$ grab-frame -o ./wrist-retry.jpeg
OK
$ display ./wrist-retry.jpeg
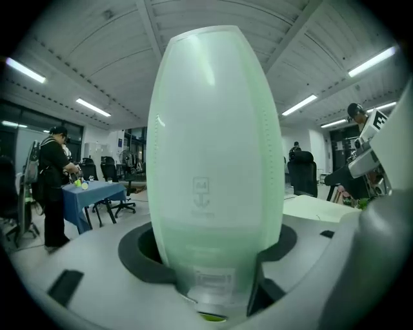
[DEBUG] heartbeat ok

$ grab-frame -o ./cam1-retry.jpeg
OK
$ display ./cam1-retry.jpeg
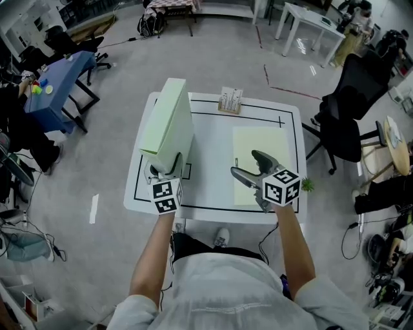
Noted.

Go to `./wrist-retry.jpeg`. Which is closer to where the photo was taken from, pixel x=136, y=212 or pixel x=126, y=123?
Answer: pixel x=136, y=212
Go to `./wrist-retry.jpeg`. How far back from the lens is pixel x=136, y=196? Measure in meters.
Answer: roughly 2.51 m
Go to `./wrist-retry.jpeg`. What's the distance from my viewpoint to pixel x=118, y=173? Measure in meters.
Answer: roughly 3.88 m
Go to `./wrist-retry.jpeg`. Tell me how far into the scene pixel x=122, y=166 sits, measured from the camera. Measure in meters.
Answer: roughly 4.15 m
